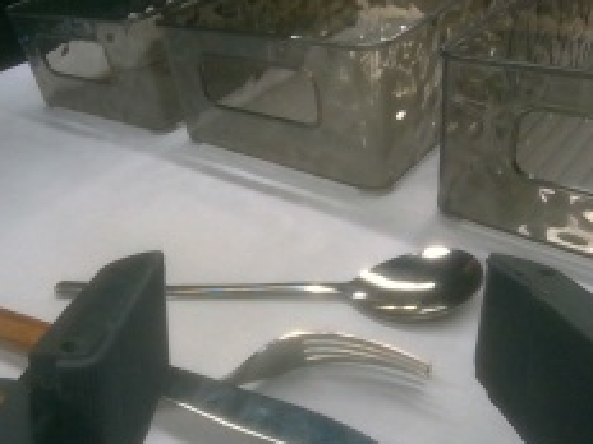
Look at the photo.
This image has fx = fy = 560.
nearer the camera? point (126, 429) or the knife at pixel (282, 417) Point (126, 429).
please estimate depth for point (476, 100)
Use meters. Approximately 0.224 meters.
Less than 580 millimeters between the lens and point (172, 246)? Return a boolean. True
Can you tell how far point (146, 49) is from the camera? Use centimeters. Approximately 35.0 centimeters.
